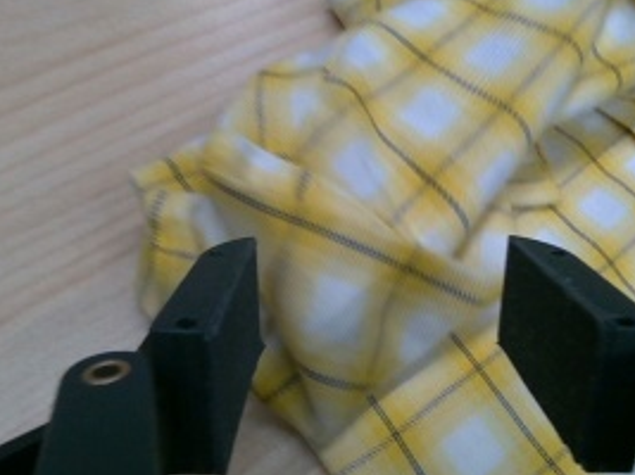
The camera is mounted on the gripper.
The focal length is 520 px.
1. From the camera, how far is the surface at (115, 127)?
~16.6 centimeters
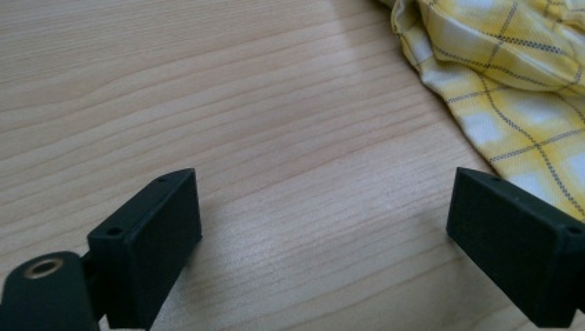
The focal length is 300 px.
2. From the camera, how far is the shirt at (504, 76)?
~12.1 centimeters
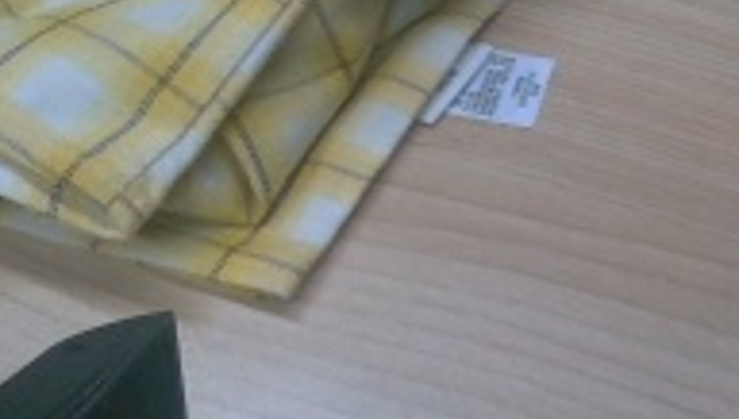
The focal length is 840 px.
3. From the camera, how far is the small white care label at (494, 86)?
~21.0 centimeters
